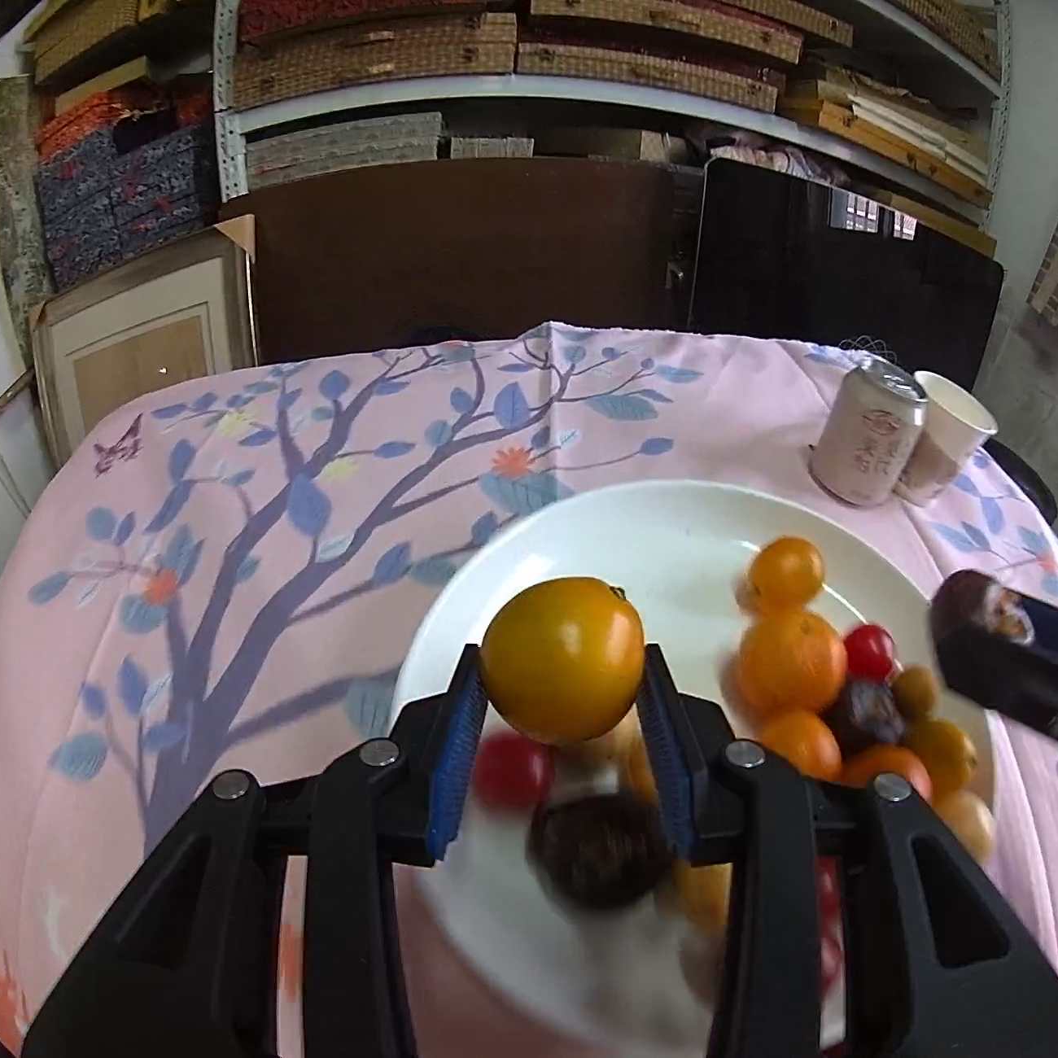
* **the yellow-orange tomato breadth:** 3.5 cm.
* **farther from viewpoint the yellow-orange tomato vs the white plate:** The white plate.
